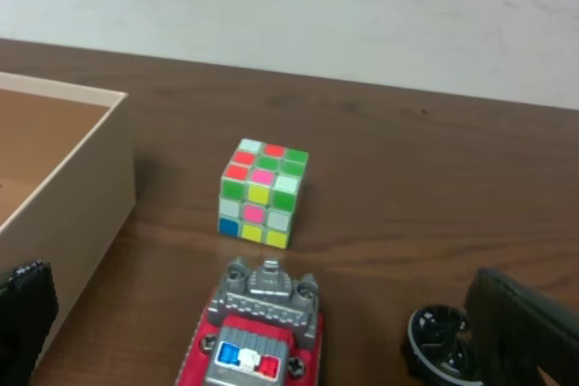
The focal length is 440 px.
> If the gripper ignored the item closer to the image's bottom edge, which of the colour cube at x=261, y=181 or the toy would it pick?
the colour cube
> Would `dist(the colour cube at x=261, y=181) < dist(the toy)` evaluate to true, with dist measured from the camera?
no
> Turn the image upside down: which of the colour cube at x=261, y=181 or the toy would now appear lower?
the colour cube
